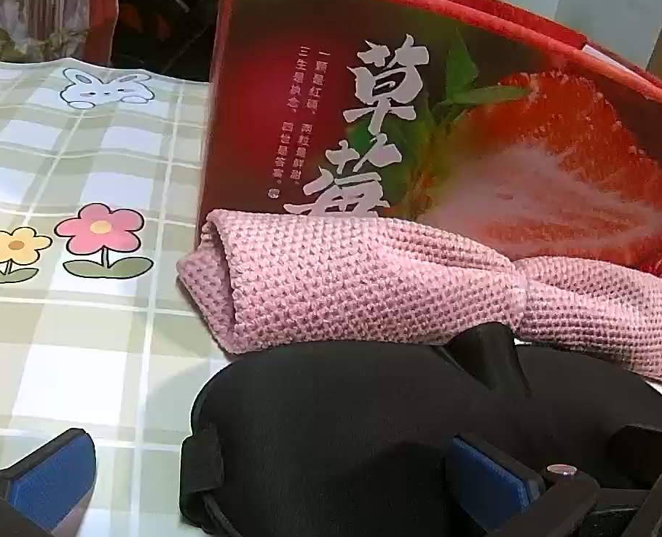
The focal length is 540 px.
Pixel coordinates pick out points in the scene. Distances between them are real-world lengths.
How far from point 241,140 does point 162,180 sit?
0.098 metres

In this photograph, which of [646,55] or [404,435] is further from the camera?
[646,55]

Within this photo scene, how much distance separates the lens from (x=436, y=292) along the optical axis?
209 millimetres

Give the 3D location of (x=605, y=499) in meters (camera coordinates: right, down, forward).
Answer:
(0.051, 0.040, 0.083)

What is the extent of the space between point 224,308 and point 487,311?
107 millimetres

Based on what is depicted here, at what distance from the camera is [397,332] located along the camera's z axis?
8.13 inches

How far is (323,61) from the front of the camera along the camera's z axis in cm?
18.6

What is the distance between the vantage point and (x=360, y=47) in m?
0.184

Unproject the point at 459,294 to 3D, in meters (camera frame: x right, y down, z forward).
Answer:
(0.052, 0.010, 0.214)

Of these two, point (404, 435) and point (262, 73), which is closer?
point (404, 435)

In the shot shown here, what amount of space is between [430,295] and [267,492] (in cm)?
10.3

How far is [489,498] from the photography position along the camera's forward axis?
0.114m

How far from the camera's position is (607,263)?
0.254 m

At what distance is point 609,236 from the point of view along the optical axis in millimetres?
254

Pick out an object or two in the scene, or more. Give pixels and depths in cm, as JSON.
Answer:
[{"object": "red strawberry box", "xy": [497, 145], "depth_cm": 21.5}, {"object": "black padded eye mask", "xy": [351, 458], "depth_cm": 14.8}, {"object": "rolled pink knitted cloth", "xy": [388, 291], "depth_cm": 20.0}]

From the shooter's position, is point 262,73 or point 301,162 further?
point 301,162

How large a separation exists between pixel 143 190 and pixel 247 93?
0.350 ft

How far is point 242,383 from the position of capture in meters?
0.163
